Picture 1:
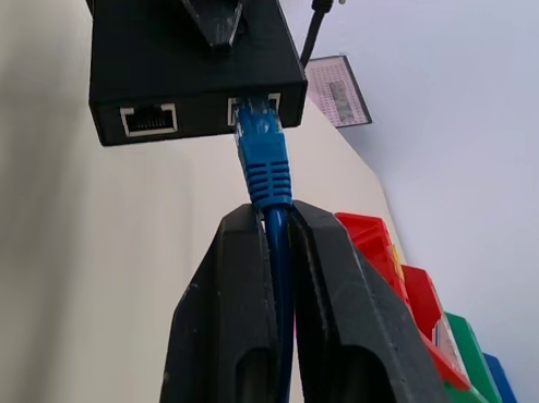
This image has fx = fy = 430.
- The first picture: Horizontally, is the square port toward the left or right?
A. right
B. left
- B.
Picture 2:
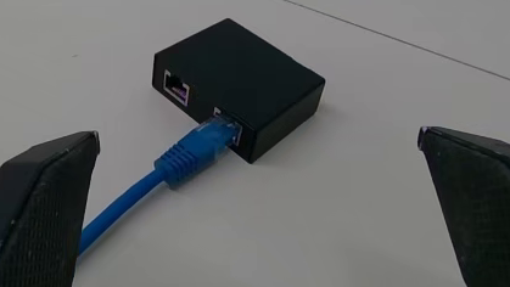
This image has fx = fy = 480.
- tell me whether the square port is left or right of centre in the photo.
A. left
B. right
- A.
